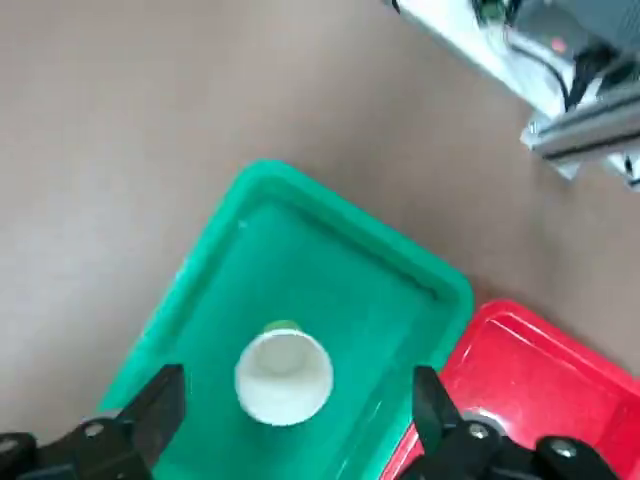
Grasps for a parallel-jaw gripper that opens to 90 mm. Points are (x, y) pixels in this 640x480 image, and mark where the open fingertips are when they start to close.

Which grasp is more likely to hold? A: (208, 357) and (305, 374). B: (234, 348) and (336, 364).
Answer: B

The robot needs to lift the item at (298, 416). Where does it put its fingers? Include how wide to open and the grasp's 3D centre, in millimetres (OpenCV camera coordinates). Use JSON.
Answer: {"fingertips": [[227, 373], [336, 357]], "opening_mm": 90, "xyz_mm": [-32, 99, 320]}

